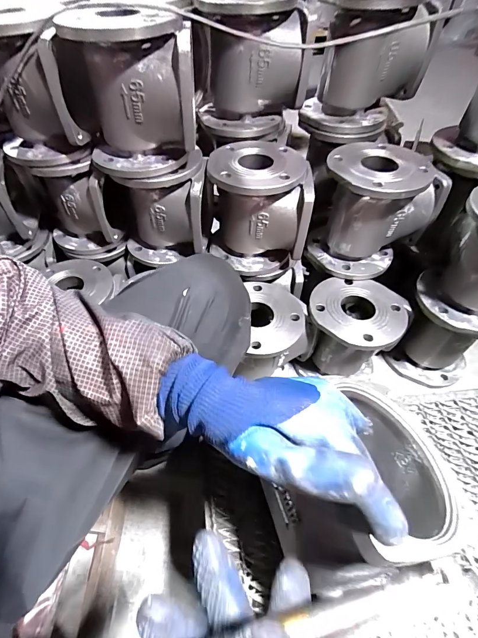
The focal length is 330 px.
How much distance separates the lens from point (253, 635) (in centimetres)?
15.4

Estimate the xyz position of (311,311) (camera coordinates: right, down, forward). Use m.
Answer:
(0.136, -0.012, 0.664)

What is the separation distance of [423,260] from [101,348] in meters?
0.70

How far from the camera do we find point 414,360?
79.1cm

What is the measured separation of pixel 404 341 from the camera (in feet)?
2.54

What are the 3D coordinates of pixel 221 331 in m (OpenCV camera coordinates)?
(-0.019, 0.015, 0.350)

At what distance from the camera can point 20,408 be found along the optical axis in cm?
29.1

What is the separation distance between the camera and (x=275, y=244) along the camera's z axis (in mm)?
683

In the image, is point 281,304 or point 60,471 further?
point 281,304

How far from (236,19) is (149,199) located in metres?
0.30

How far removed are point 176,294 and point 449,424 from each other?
1.504ft

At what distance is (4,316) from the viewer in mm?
242

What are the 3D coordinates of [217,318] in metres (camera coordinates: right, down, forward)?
(-0.023, 0.001, 0.346)

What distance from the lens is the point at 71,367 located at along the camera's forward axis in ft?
0.82

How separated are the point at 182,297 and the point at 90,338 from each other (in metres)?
0.10

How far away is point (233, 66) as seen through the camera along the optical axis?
2.038ft

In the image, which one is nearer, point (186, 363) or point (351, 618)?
point (351, 618)

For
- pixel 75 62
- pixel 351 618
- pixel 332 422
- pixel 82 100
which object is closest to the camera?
pixel 351 618

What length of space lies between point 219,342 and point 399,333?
16.50 inches

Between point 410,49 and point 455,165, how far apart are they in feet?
0.74

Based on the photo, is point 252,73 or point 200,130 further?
point 200,130

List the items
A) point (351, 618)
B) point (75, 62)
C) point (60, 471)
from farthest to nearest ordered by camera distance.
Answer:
point (75, 62), point (60, 471), point (351, 618)

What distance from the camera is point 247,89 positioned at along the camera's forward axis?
665mm
